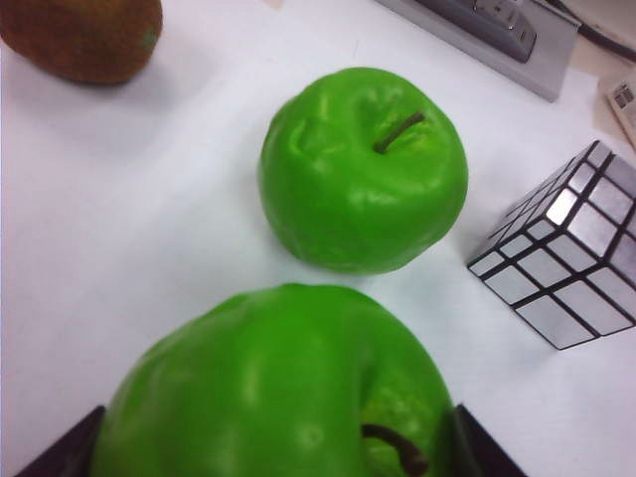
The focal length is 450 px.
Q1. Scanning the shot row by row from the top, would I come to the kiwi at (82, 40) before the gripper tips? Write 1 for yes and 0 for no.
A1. 1

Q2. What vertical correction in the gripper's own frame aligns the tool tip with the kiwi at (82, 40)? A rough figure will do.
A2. up by 2 inches

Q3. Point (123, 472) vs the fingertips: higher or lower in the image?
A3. lower

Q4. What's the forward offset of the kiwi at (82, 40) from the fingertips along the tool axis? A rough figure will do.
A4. 5 inches

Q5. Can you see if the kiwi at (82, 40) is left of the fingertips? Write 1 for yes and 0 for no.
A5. 1

